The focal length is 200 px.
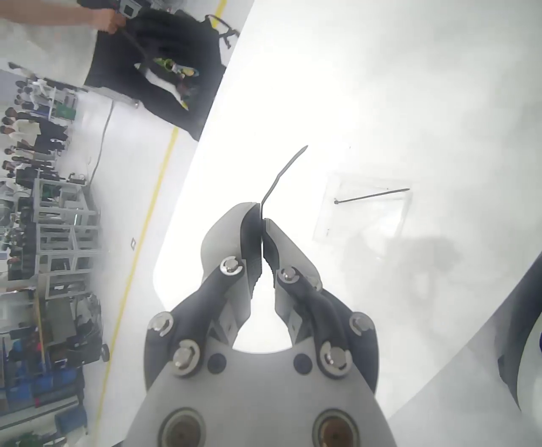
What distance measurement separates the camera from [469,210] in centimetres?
20.4

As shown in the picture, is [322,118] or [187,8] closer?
[322,118]

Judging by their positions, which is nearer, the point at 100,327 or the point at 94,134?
the point at 100,327

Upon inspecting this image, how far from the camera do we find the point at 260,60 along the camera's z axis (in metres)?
0.398

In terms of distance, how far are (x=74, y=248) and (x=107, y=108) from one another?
2.493 m

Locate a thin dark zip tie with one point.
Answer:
[372, 195]

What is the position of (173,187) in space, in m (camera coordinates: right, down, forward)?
(-0.845, -0.339, 1.888)

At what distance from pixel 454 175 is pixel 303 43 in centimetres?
32.5

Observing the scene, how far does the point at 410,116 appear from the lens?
0.241m

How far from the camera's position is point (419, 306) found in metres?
0.227

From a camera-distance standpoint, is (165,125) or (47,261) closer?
(165,125)

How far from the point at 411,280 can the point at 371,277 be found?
44mm

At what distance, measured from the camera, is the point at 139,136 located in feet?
7.987

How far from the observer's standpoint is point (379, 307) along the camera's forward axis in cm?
25.4

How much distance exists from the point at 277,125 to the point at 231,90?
0.566ft

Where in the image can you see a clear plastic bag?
[363,224]

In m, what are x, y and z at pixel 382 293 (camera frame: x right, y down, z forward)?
(0.152, 0.089, 0.252)

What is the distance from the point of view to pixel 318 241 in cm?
30.9

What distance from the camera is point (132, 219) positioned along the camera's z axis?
242.8 cm
